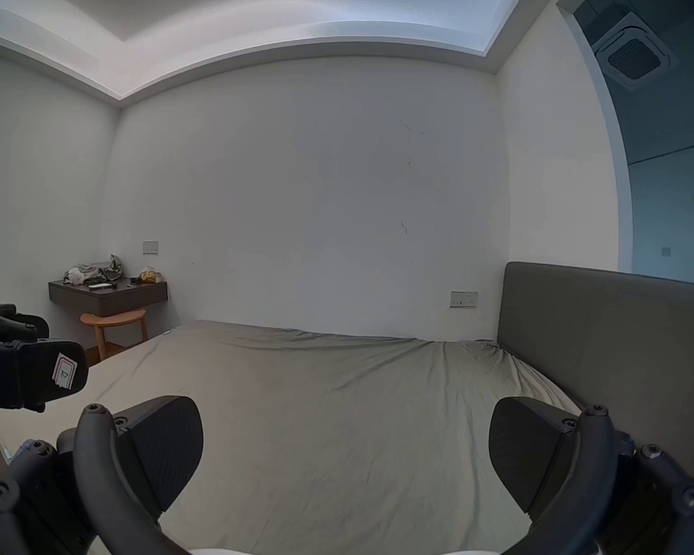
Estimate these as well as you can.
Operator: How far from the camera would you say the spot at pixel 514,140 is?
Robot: Its depth is about 122.5 centimetres.
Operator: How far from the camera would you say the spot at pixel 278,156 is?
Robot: Its depth is about 145.0 centimetres.
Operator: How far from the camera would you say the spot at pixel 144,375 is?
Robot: Its depth is about 77.0 centimetres.
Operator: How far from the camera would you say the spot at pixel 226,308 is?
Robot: Its depth is about 156.9 centimetres.
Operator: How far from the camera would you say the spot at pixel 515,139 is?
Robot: Its depth is about 121.2 centimetres.
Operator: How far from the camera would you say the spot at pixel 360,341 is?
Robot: Its depth is about 141.5 centimetres.
